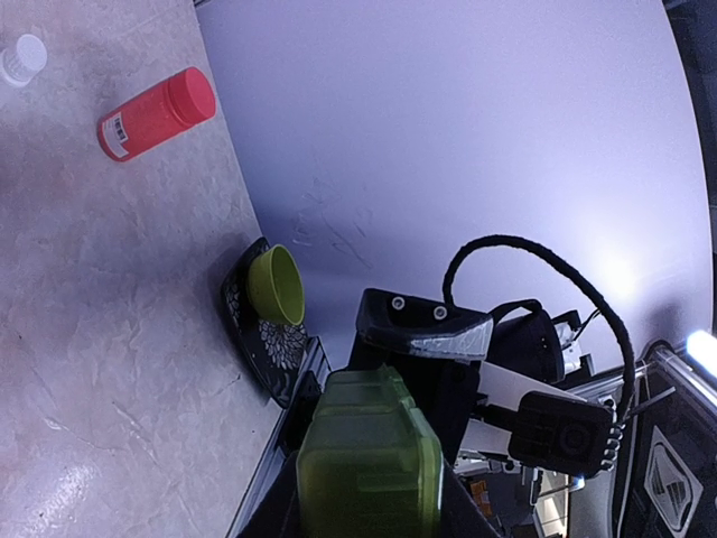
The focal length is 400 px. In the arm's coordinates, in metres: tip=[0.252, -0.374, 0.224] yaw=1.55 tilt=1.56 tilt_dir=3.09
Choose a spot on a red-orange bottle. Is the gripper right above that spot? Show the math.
Red-orange bottle: pixel (183, 101)
Spot straight below the gripper: left of the picture
Gap right in the picture ≈ -0.121 m (as if seen from straight overhead; perspective puts the point's pixel right of the landing spot)
Gap up in the picture ≈ 0.257 m
Picture right, in the arm's axes = (cos(yaw), sin(yaw)) = (cos(1.55), sin(1.55)) = (0.021, 1.000)
Picture up, in the arm's axes = (-sin(yaw), cos(yaw)) = (-1.000, 0.021)
Move = gap right × picture right + gap up × picture up = -0.121 × (0.021, 1.000) + 0.257 × (-1.000, 0.021) = (-0.260, -0.116) m
Goal = tip + move = (0.252, -0.374) + (-0.260, -0.116) = (-0.008, -0.490) m
Distance to move = √((-0.260)² + (-0.116)²) = 0.285 m
Lined up (within 0.02 m)? 0.285 ≥ 0.02, so no
